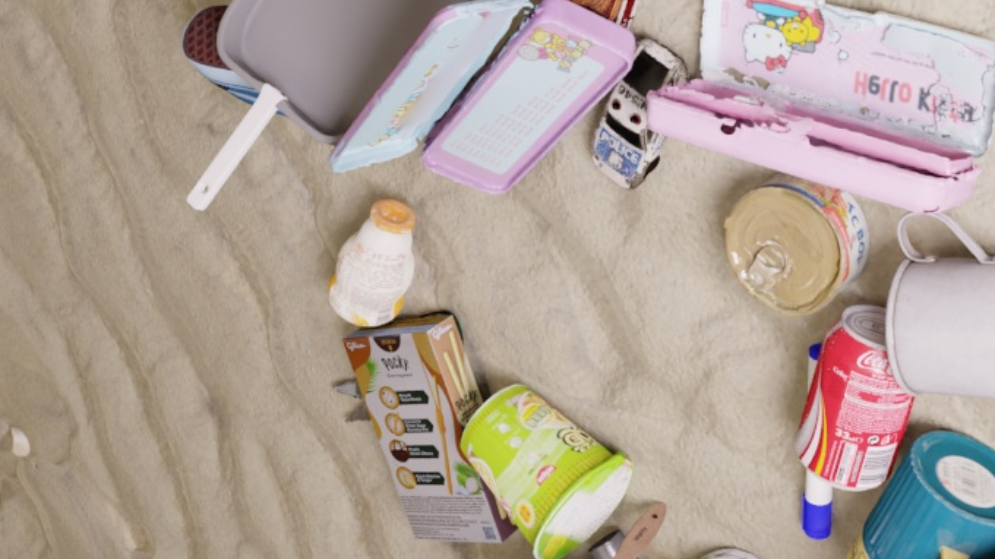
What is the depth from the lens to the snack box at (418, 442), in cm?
110.6
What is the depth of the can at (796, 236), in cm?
85.7
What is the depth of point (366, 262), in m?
1.051
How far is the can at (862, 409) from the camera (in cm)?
84.6
